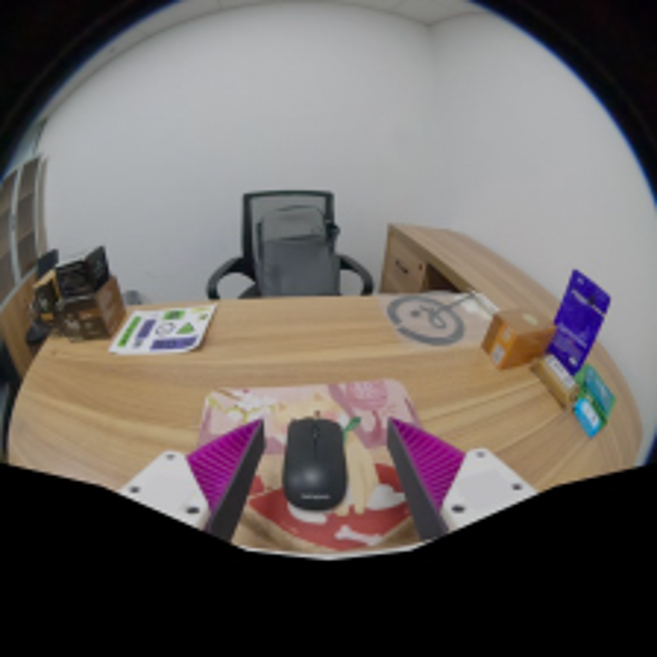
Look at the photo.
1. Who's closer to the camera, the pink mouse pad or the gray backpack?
pink mouse pad
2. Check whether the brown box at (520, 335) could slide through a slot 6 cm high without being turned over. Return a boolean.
False
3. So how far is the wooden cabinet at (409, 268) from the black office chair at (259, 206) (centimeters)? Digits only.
71.5
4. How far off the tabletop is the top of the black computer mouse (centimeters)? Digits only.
3.5
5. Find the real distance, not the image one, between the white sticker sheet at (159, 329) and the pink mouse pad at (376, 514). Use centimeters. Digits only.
44.3
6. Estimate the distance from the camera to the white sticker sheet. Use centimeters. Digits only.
39.5
